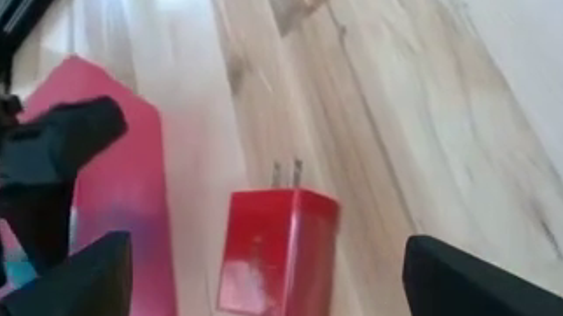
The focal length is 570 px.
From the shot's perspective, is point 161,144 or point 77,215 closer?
point 77,215

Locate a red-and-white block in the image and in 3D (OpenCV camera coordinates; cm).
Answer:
[278,257], at (-0.2, 4.2, 24.1)

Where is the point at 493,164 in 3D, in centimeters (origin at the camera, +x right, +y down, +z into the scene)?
(7.7, 0.3, 21.9)

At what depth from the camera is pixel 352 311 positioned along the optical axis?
24.3cm

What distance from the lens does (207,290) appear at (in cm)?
30.8

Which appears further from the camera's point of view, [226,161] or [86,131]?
[226,161]

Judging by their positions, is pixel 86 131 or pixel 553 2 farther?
pixel 86 131

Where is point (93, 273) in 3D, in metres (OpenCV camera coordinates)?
(-0.028, 0.017, 0.083)

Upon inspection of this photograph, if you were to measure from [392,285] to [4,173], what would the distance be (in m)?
0.172

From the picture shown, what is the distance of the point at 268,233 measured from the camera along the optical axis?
248mm

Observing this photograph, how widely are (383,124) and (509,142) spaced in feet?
0.184

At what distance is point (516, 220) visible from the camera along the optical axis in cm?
20.8

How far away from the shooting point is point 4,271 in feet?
1.055

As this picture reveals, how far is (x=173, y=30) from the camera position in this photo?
406 millimetres

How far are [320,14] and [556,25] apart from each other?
0.120m

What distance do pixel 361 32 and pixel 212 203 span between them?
12.4 centimetres

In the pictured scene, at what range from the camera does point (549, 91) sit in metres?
0.212

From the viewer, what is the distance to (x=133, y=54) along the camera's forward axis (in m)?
0.440
